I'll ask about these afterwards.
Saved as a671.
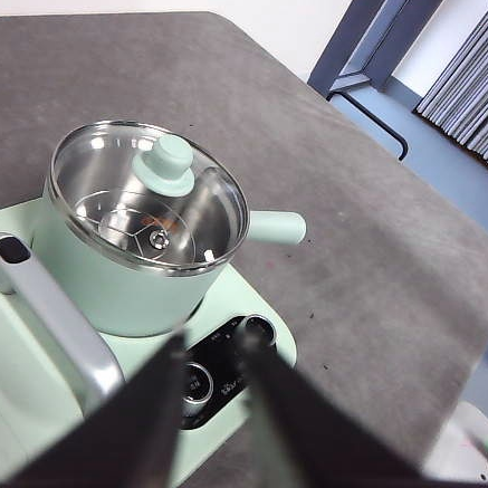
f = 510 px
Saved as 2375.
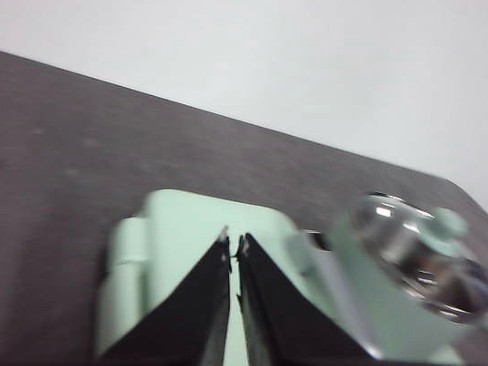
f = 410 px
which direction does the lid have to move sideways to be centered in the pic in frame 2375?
left

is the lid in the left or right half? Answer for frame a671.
left

